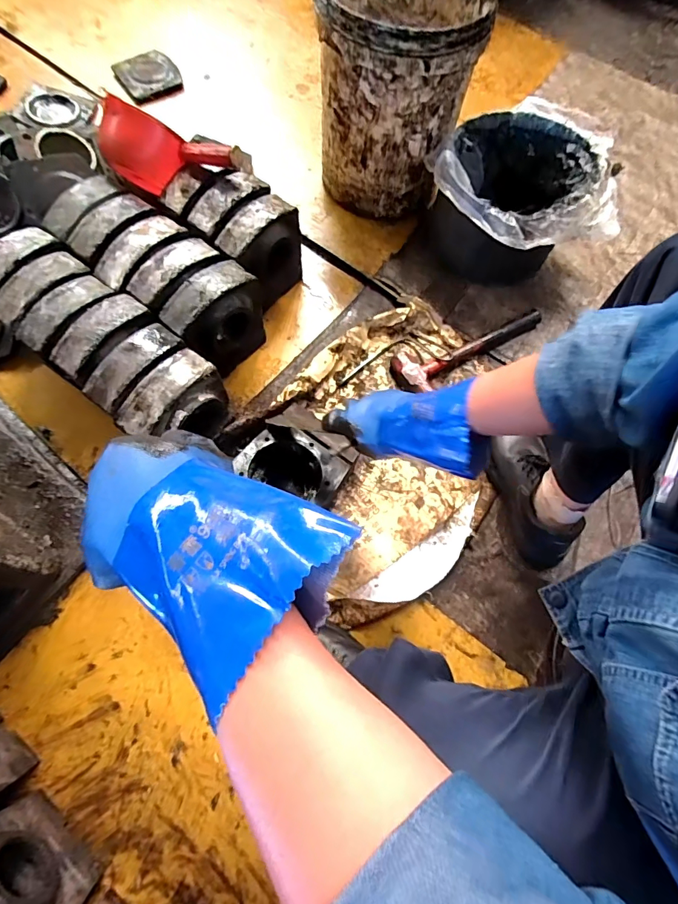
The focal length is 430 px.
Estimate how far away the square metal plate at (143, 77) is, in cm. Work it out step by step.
Edges: (120, 86), (176, 65)
Actual size ~ 14.4 cm
Size in the image = sqrt((176 - 120)**2 + (86 - 65)**2) = 60 px
Depth = focal length * actual size / size in the image = 430 * 14.4 / 60 = 103.2 cm
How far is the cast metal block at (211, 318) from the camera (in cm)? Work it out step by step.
Edges: (185, 280), (260, 347)
Actual size ~ 17.7 cm
Size in the image = sqrt((260 - 185)**2 + (347 - 280)**2) = 101 px
Depth = focal length * actual size / size in the image = 430 * 17.7 / 101 = 75.4 cm
